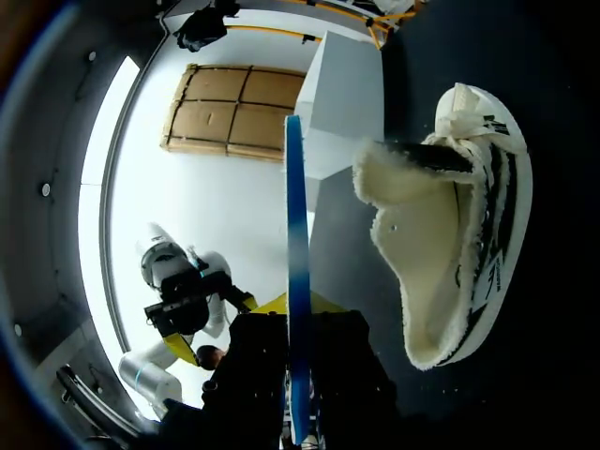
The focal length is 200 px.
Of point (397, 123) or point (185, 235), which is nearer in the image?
point (397, 123)

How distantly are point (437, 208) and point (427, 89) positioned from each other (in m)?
0.205

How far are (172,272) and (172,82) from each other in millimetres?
1958

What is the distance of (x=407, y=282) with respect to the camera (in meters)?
0.147

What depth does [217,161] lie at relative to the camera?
1.361 metres

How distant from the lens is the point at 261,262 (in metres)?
1.489

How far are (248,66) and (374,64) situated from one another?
142.9 centimetres

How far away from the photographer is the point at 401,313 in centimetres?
21.5

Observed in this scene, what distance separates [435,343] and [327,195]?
20.32 inches

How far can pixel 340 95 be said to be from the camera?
29.9 cm

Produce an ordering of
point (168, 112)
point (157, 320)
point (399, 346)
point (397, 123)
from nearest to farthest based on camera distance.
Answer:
point (157, 320) < point (399, 346) < point (397, 123) < point (168, 112)

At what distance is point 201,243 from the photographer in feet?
4.551

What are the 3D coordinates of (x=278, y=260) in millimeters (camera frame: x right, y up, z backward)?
(-175, -289, -1515)

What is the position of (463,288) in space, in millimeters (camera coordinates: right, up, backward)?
(136, -55, -118)

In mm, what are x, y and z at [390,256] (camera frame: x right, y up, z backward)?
(70, -27, -144)

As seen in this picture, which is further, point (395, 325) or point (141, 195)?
point (141, 195)

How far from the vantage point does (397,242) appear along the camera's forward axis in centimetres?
14.2

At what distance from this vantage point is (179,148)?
4.010 feet

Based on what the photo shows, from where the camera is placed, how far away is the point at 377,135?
0.320m

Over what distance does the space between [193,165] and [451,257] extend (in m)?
1.605

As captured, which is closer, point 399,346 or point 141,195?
point 399,346

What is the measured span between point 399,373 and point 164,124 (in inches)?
71.07

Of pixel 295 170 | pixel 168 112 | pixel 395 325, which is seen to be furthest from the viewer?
pixel 168 112
